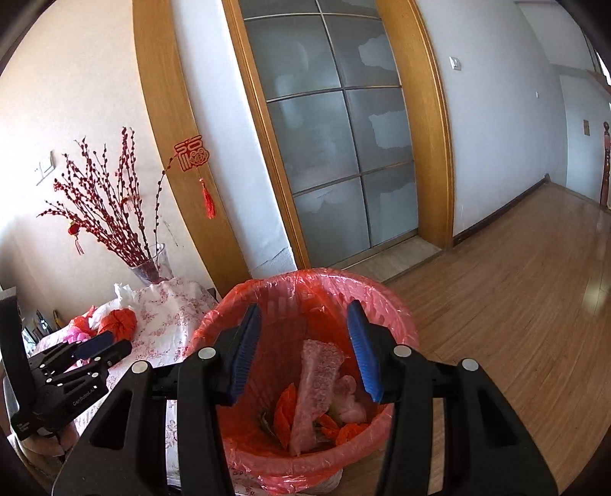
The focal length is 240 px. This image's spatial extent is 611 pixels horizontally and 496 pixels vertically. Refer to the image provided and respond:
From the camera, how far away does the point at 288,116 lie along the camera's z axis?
104.0 centimetres

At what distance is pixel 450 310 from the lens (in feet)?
3.253

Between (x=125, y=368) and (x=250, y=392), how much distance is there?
21.0cm

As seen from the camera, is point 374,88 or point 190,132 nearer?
point 190,132

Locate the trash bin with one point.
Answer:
(305, 366)

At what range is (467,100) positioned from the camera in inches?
38.63

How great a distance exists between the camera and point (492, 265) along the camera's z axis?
113.0 cm

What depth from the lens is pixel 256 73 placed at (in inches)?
25.73

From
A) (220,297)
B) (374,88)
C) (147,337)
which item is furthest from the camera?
(374,88)

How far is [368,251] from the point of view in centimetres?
152.4

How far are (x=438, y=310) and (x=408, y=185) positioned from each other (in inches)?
32.76

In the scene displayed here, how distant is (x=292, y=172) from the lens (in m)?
1.167

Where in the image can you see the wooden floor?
(516, 305)

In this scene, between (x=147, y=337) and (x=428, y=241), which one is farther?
(x=428, y=241)

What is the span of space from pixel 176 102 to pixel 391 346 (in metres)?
0.885

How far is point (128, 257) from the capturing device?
520 mm

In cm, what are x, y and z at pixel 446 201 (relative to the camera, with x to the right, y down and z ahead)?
(85.1, -27.9, 121.7)

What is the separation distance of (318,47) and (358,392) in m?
1.407

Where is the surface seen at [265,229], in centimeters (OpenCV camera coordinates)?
(-15.3, -7.5, 92.0)
